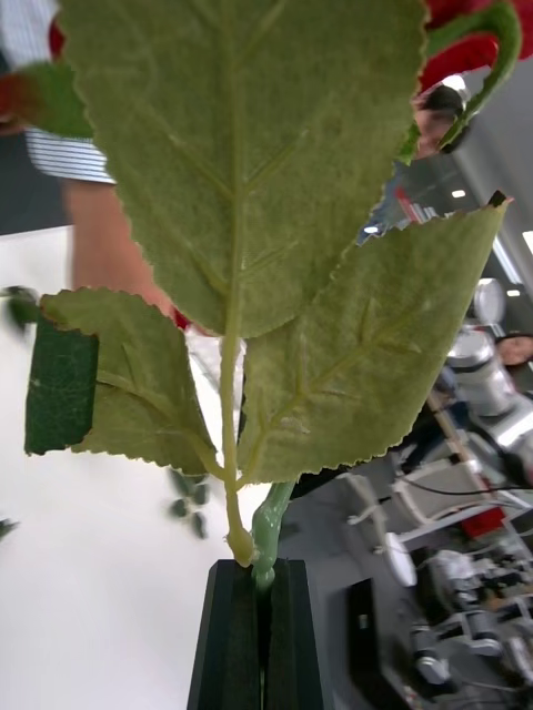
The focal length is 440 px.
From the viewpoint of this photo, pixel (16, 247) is 68.5 cm away.
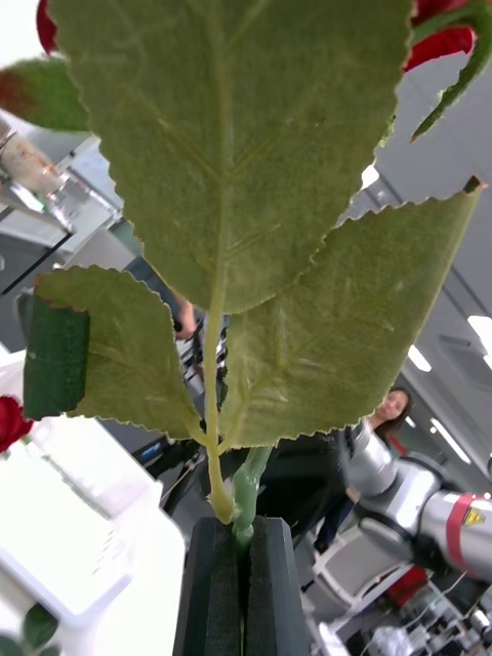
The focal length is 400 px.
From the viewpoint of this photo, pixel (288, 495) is 203.8 cm away.
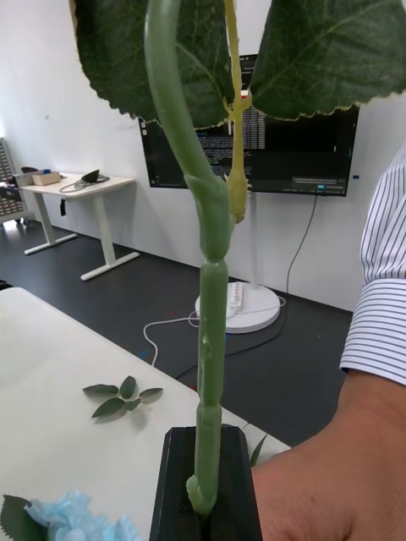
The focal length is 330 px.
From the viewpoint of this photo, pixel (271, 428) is 140.4 cm away.
